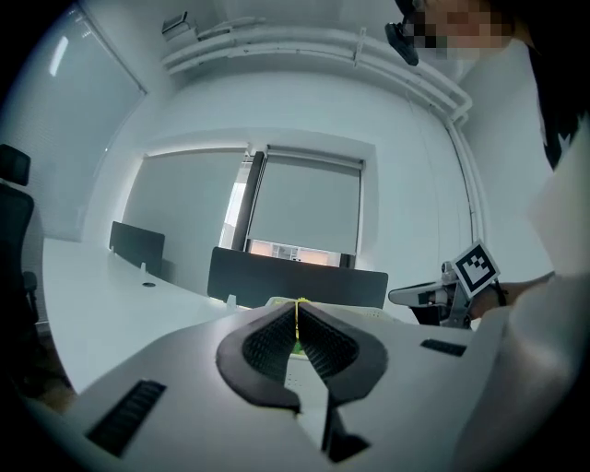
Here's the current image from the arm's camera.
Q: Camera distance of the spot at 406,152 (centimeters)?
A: roughly 73.0 centimeters
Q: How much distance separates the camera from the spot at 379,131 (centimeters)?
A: roughly 74.8 centimeters
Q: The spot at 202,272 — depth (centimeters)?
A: roughly 74.3 centimeters
